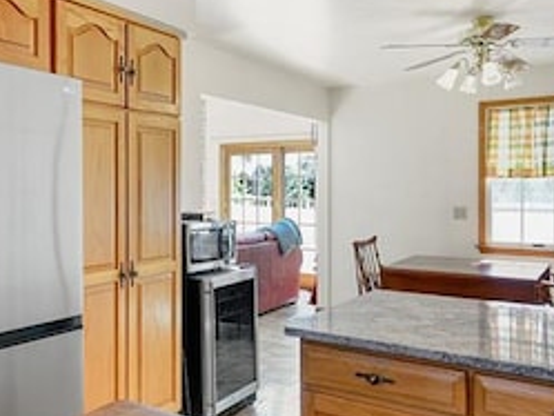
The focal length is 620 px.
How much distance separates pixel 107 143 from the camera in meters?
2.72

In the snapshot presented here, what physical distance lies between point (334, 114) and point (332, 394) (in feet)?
16.4

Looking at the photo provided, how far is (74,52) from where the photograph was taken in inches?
99.0

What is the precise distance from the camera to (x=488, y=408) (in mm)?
1777

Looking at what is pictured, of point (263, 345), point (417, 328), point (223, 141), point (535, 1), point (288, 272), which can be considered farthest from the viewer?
point (223, 141)

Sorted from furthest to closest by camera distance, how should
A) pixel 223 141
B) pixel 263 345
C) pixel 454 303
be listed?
pixel 223 141
pixel 263 345
pixel 454 303

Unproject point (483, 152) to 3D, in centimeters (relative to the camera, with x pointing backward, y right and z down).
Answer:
(-604, 187, -53)

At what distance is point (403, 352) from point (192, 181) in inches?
114

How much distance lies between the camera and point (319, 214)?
673cm

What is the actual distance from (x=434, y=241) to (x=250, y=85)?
2477 mm

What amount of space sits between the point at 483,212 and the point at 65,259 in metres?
4.69

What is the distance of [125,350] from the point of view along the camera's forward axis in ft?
9.34

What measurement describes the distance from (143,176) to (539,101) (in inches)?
164

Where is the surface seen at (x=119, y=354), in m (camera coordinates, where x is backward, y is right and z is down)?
(-2.81, -0.75, 0.68)

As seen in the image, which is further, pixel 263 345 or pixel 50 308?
pixel 263 345

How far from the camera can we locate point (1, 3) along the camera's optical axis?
7.11 feet

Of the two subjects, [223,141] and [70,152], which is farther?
[223,141]

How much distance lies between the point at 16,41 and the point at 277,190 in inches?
244

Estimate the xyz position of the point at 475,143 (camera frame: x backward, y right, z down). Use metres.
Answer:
(-6.08, 1.81, -0.62)

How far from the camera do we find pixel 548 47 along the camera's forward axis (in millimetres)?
5003

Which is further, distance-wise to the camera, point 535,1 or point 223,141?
point 223,141

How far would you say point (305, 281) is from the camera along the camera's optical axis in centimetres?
807

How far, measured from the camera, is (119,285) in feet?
9.17
